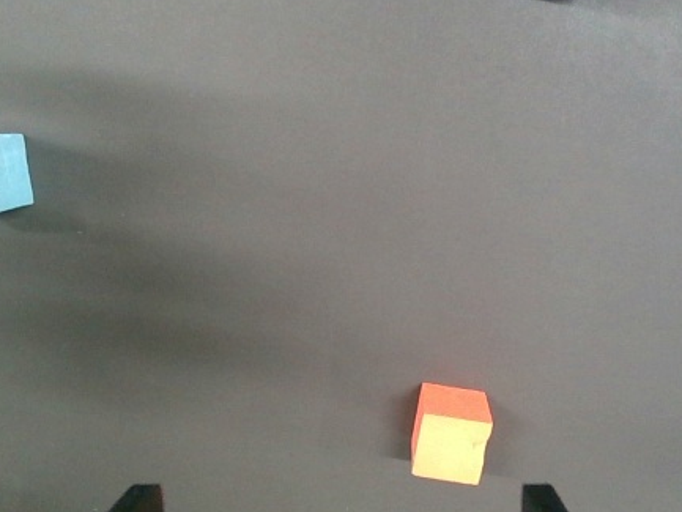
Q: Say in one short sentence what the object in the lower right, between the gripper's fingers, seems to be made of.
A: It seems to be made of painted wood or a similar solid material.
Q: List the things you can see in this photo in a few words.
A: light blue block, orange and yellow block, dark gripper tips, grey surface
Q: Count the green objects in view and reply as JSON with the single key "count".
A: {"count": 0}
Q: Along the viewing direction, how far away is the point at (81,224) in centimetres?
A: 56.6 cm.
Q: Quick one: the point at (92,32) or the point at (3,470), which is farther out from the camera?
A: The point at (3,470).
